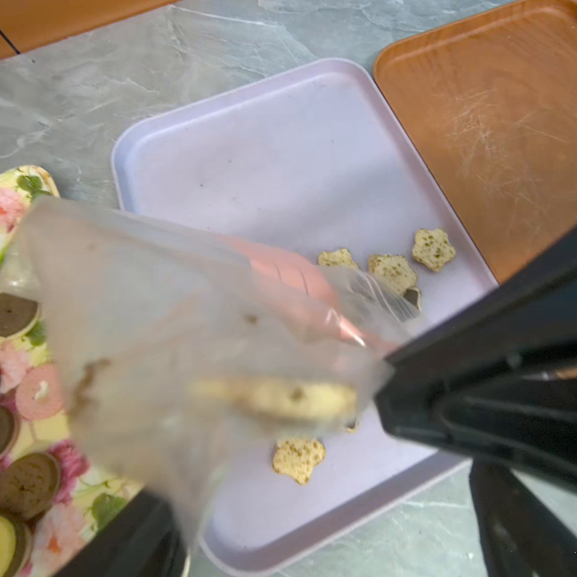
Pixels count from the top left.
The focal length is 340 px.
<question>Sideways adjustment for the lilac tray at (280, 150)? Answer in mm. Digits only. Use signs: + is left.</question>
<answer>45</answer>
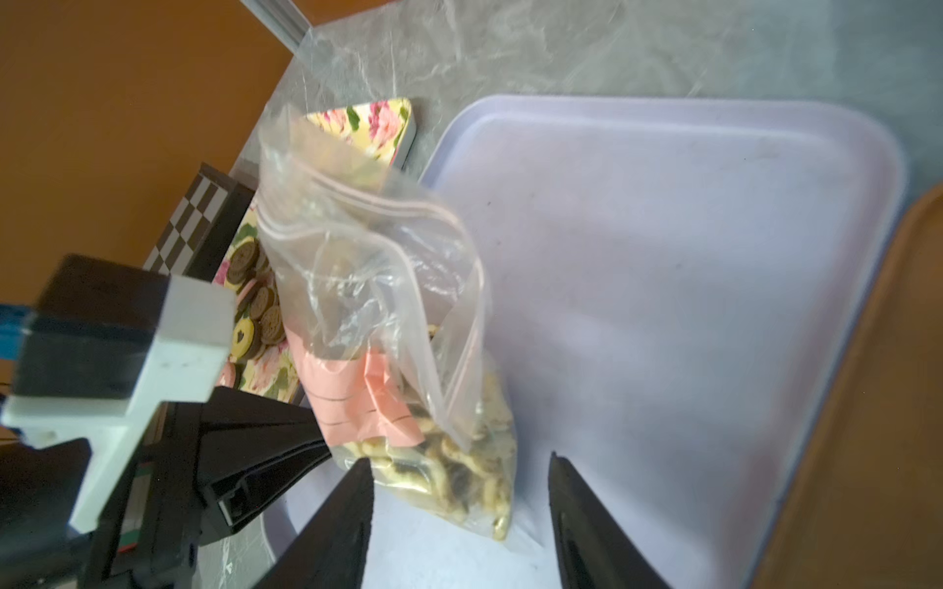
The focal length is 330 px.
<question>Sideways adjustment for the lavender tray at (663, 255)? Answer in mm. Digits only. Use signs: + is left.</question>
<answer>-91</answer>
